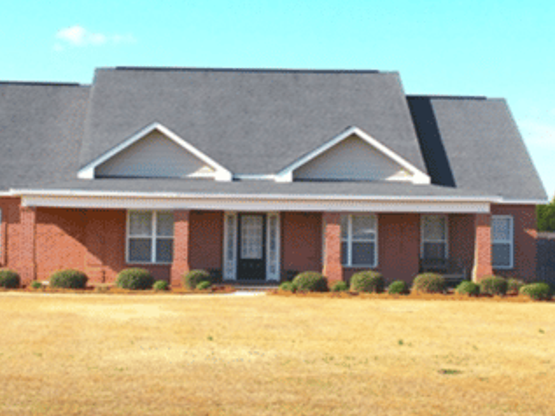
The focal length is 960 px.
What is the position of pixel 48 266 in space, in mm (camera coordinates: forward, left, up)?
(31762, 7610, -1954)

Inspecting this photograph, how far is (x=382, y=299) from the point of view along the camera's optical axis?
2814 cm

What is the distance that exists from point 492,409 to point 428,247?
22032 mm

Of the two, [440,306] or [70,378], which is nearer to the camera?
[70,378]

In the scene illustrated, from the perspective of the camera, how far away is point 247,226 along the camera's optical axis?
1292 inches

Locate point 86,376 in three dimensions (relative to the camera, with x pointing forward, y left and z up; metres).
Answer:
(12.85, 2.54, -2.25)

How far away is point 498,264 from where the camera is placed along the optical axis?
110ft

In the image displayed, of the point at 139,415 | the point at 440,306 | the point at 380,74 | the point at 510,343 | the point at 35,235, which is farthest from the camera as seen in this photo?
the point at 380,74

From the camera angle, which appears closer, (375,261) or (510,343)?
(510,343)

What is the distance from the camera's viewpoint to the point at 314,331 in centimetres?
1876

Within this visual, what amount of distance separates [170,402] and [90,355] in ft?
12.1

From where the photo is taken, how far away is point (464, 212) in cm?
3161

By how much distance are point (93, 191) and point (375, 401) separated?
19829mm

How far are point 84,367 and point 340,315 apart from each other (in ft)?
32.0

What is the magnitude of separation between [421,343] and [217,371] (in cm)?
498

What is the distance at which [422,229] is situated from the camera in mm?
33430

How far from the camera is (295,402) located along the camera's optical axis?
11606 millimetres

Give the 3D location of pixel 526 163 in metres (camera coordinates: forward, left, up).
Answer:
(34.74, -8.79, 1.60)

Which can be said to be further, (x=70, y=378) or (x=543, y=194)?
(x=543, y=194)

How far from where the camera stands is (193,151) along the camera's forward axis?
3217 cm

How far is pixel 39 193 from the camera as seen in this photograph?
2992 centimetres

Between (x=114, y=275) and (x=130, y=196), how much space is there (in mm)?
3113

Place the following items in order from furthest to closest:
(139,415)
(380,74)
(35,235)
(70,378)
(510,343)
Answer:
(380,74)
(35,235)
(510,343)
(70,378)
(139,415)
